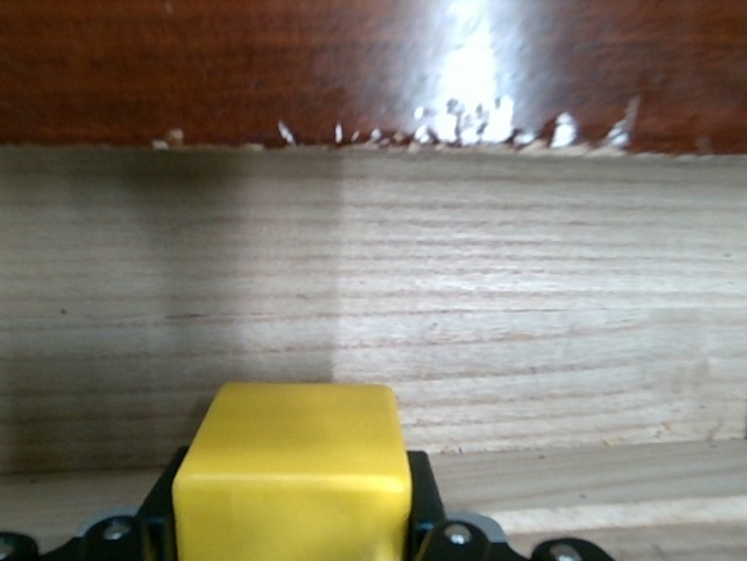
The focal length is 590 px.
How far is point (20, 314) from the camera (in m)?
0.197
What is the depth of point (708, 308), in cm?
22.7
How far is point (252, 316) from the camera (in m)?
0.206
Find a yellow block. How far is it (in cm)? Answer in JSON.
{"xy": [291, 493], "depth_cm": 12.2}
